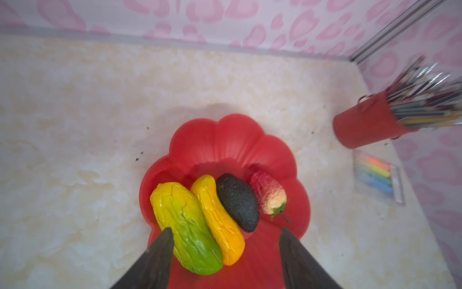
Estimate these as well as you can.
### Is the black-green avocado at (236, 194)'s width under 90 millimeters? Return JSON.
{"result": true}

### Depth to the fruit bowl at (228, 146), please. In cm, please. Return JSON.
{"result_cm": 28.8}

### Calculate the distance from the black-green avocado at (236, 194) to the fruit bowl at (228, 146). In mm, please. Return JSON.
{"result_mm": 83}

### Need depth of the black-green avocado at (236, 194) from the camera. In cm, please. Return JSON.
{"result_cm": 23.8}

